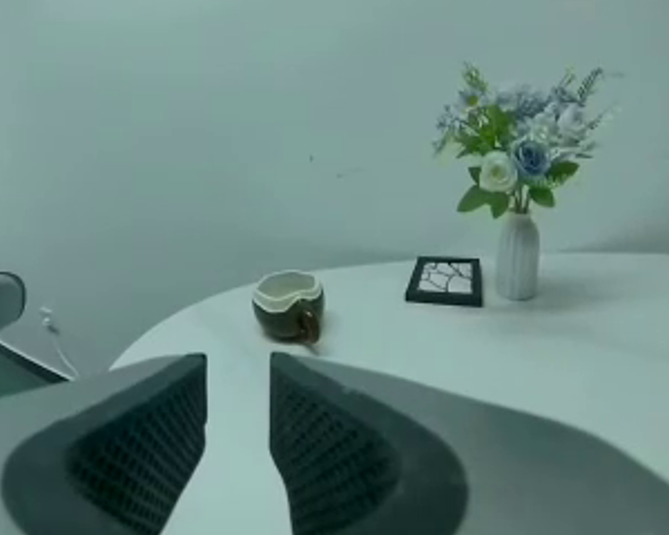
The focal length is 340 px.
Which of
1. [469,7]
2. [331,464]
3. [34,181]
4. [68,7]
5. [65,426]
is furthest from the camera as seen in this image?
[34,181]

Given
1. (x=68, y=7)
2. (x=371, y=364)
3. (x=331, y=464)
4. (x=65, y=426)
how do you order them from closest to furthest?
(x=65, y=426) → (x=331, y=464) → (x=371, y=364) → (x=68, y=7)

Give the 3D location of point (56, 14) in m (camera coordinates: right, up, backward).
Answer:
(-0.834, 0.778, -0.614)

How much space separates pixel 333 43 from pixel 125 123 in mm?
579

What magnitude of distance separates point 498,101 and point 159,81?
0.724m

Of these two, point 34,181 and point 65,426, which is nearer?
point 65,426

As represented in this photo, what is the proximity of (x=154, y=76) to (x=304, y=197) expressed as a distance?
0.484 m

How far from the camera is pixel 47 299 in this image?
1.072 metres

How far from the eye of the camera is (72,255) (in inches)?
36.92

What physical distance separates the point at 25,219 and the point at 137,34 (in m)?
0.914

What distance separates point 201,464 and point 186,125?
692 millimetres

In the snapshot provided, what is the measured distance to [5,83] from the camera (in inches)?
29.48

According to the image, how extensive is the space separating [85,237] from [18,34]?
32.80 inches

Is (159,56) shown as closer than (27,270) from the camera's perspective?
Yes

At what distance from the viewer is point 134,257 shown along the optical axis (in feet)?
2.818

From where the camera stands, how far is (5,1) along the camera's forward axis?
61.0 cm

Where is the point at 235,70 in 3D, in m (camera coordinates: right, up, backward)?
(-0.196, 0.419, -0.612)

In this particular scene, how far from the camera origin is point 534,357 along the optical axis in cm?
38.7

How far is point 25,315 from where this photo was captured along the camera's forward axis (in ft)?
3.879

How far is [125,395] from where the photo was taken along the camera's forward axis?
0.252ft

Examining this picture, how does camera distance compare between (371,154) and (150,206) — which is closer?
(371,154)

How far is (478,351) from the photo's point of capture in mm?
415

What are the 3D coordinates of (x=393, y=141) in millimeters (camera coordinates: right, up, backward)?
(118, 230, -615)
